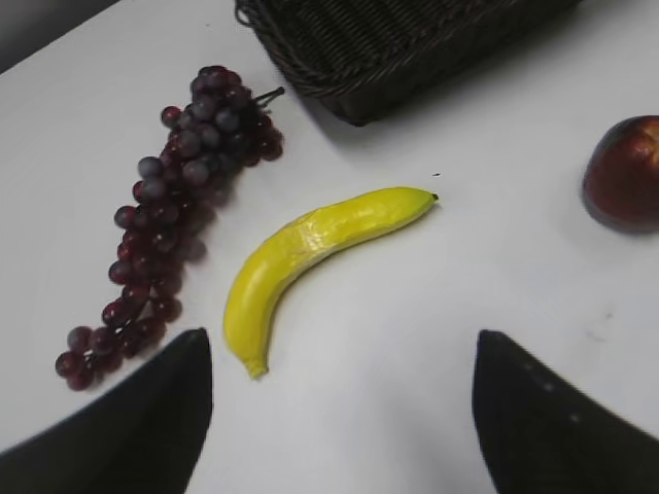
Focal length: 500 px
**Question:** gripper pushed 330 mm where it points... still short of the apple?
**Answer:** no

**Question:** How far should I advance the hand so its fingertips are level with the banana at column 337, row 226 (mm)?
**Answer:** 237 mm

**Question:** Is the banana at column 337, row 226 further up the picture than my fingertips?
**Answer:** yes

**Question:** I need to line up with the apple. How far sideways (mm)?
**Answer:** right 178 mm

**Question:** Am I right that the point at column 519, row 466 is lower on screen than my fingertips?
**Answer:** yes

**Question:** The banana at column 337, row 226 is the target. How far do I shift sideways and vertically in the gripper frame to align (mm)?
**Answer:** right 2 mm, down 55 mm

